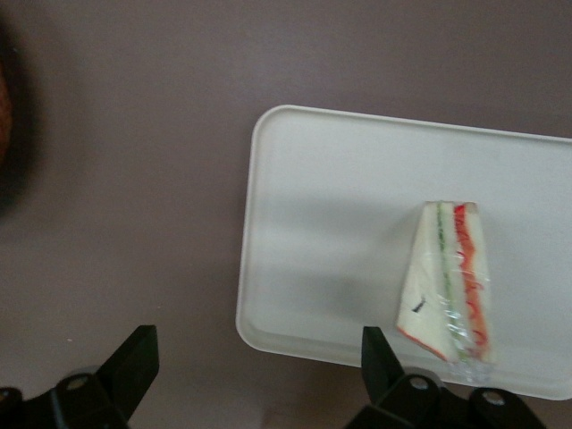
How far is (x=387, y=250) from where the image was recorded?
14.07 inches

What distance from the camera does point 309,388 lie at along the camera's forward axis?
41.0 centimetres

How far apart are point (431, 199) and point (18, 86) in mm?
437

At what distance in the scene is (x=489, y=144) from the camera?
0.322 m

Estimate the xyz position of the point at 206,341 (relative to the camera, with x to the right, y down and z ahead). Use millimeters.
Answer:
(-98, 146, 410)

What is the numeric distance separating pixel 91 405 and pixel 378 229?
0.300m

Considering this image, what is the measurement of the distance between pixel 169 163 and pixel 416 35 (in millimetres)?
268

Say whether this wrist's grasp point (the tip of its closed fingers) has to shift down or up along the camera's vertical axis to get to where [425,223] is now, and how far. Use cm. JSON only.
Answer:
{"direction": "up", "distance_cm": 4.8}

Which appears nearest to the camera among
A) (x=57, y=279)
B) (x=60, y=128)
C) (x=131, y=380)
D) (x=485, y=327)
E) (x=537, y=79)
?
(x=131, y=380)

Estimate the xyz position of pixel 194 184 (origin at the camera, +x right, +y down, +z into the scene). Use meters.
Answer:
(-0.099, -0.036, 0.365)

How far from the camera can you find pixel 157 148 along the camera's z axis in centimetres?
35.9

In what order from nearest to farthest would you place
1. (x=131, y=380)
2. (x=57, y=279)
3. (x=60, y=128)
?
(x=131, y=380) → (x=60, y=128) → (x=57, y=279)

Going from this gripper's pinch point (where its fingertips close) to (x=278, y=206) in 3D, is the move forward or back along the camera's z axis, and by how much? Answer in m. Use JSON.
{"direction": "forward", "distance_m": 0.195}

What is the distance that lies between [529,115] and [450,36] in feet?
0.336

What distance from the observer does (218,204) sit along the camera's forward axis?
0.367 metres

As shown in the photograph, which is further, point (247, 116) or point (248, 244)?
point (248, 244)

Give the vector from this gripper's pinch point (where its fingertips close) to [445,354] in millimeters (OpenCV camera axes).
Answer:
(147, 64, 133)

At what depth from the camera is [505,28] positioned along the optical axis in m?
0.300

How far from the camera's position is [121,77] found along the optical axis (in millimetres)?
345

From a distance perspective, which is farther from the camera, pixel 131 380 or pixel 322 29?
pixel 322 29

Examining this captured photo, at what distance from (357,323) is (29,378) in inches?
17.00

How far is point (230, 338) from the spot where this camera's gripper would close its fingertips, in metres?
0.263

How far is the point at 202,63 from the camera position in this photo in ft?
1.097

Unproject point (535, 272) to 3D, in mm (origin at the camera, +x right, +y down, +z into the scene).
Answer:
(247, 53, 344)

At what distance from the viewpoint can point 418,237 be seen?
1.106 ft

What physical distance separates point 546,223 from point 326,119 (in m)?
0.235

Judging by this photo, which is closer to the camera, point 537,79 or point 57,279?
point 537,79
